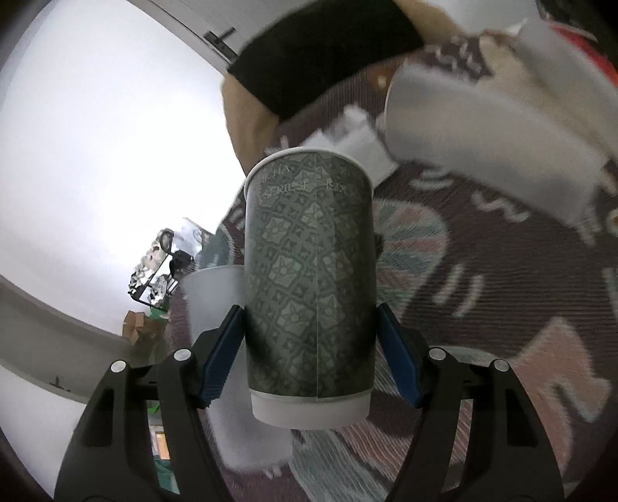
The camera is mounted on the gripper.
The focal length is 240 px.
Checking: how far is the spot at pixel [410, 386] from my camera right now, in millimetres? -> Approximately 68 mm
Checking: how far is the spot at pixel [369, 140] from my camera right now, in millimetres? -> Approximately 168 mm
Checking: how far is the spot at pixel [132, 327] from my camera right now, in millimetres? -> Approximately 1824 mm
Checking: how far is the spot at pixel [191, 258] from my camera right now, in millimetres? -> Approximately 1503 mm
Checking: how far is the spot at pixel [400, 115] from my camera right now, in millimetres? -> Approximately 140 mm
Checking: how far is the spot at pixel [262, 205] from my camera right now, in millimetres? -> Approximately 115 mm
